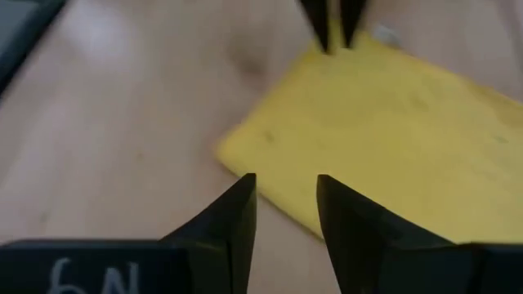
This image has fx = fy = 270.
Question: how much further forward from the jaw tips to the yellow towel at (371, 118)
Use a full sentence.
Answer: The forward distance from the fingertips along the approach axis to the yellow towel is 12.3cm.

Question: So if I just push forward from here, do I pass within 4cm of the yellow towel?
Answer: no

